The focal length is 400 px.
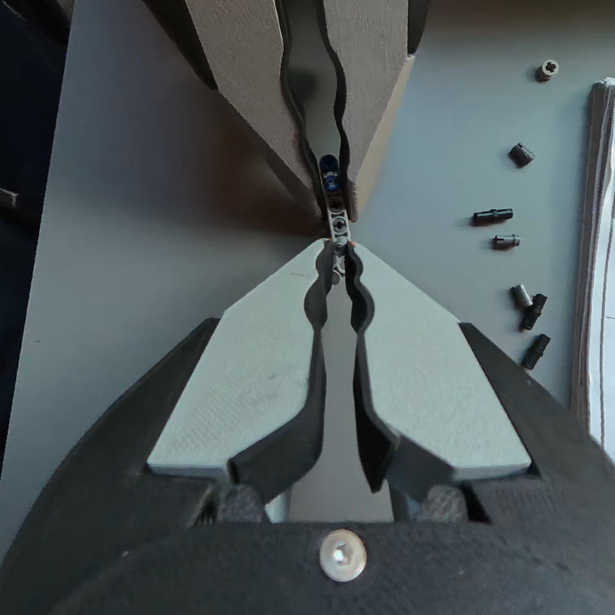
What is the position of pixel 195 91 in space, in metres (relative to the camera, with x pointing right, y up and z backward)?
(-0.050, 0.098, -0.176)

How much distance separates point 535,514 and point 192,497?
5.1cm

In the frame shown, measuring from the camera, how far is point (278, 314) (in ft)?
0.324

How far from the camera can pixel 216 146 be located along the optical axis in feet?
0.577

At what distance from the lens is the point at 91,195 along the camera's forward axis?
0.592ft

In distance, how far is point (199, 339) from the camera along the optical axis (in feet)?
0.304

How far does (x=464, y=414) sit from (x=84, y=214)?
7.00 inches

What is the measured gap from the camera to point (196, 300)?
177 mm

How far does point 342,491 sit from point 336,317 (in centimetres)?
7.3

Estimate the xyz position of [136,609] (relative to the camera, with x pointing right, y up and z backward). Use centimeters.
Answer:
(-1.9, -3.4, -4.9)

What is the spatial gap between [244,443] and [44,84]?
0.252m

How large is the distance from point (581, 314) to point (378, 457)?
139 millimetres

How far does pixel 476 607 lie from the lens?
4.6 cm

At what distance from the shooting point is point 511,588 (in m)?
0.047

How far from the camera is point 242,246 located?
175 mm

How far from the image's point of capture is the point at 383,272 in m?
0.113

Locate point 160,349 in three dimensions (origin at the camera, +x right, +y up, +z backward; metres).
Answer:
(-0.063, -0.017, -0.178)

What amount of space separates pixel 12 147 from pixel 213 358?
19.6 cm
